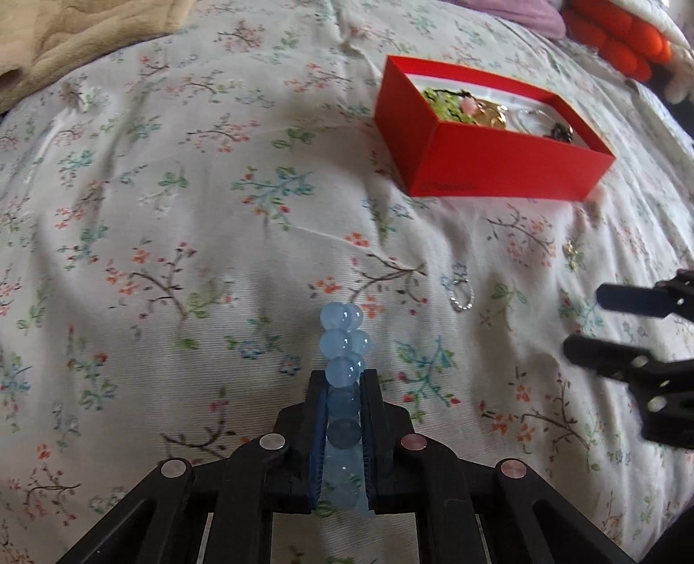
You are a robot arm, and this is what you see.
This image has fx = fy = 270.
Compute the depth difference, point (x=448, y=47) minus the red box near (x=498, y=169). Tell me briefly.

Roughly 125 mm farther from the camera.

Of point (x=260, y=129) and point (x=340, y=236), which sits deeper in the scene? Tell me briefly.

Probably point (x=260, y=129).

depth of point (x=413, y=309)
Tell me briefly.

Around 148 mm.

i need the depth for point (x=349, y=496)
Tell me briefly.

99 mm, roughly.

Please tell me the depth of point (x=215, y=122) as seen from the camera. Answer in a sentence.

Its depth is about 196 mm.

